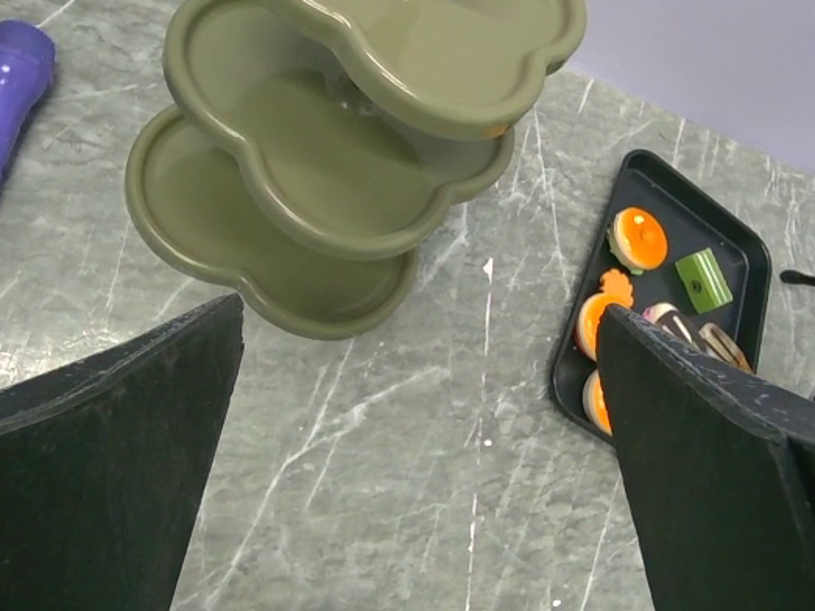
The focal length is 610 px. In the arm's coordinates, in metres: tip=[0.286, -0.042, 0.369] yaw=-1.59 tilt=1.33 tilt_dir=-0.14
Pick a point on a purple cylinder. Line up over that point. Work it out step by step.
Purple cylinder: pixel (16, 53)
Going straight down, the gripper lands at: (217, 444)
Offset right in the picture ≈ -0.184 m
Offset up in the picture ≈ 0.249 m
Picture right, in the arm's axes = (cos(yaw), sin(yaw)) = (cos(-1.59), sin(-1.59)) = (-0.019, -1.000)
Picture up, in the arm's axes = (-sin(yaw), cos(yaw)) = (1.000, -0.019)
Move = offset right × picture right + offset up × picture up = -0.184 × (-0.019, -1.000) + 0.249 × (1.000, -0.019) = (0.252, 0.179) m
Goal = tip + move = (0.286, -0.042) + (0.252, 0.179) = (0.538, 0.137) m
Length of the move = √(0.252² + 0.179²) = 0.309 m
Lined up before moving (within 0.02 m)? 0.309 ≥ 0.02, so no
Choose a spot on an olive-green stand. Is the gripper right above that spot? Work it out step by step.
Olive-green stand: pixel (304, 113)
Going straight down, the gripper lands at: (217, 444)
Offset right in the picture ≈ 0.004 m
Offset up in the picture ≈ 0.194 m
Picture right, in the arm's axes = (cos(yaw), sin(yaw)) = (cos(-1.59), sin(-1.59)) = (-0.019, -1.000)
Picture up, in the arm's axes = (-sin(yaw), cos(yaw)) = (1.000, -0.019)
Move = offset right × picture right + offset up × picture up = 0.004 × (-0.019, -1.000) + 0.194 × (1.000, -0.019) = (0.194, -0.008) m
Goal = tip + move = (0.286, -0.042) + (0.194, -0.008) = (0.480, -0.050) m
Length of the move = √(0.194² + (-0.008)²) = 0.194 m
Lined up (within 0.02 m)? 0.194 ≥ 0.02, so no
